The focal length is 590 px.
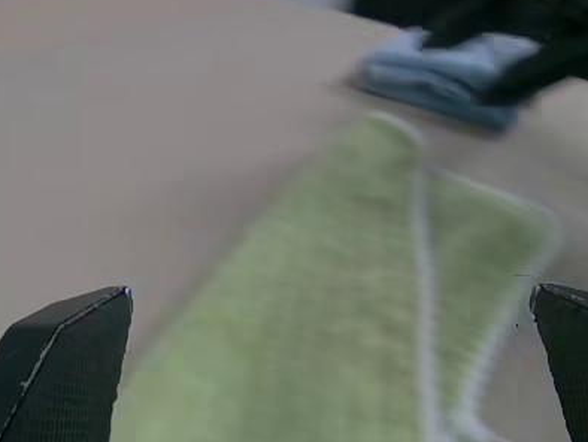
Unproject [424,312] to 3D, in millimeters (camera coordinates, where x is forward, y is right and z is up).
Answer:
(256, 57, -40)

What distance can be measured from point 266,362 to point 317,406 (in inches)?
1.08

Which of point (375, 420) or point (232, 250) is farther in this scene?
point (232, 250)

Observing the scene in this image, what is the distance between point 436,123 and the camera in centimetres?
49.1

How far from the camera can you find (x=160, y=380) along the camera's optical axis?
0.675 ft

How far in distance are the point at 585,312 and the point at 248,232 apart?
227mm

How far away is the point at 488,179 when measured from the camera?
40.4 cm

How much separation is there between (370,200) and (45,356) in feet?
0.928

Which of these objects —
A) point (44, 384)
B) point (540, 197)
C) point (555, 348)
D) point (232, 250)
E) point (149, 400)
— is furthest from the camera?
point (540, 197)

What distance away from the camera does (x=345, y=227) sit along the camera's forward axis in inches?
12.18

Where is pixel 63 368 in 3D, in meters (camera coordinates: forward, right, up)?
(0.073, -0.029, -0.019)

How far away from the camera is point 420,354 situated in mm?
231

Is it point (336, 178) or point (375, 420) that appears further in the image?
point (336, 178)

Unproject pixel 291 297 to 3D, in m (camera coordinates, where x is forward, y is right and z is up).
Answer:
(0.253, -0.001, -0.033)

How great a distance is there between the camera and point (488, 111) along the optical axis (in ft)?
1.630

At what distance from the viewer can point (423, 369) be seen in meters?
0.224

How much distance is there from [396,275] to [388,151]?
15.7 centimetres

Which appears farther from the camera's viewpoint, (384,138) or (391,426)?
(384,138)

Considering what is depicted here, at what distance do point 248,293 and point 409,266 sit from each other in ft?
0.270

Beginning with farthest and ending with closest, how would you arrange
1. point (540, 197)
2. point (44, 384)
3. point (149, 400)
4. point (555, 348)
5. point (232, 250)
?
point (540, 197)
point (232, 250)
point (149, 400)
point (555, 348)
point (44, 384)

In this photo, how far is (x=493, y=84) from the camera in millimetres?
343

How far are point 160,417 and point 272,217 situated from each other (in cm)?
14.4

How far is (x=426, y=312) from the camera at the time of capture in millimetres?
256
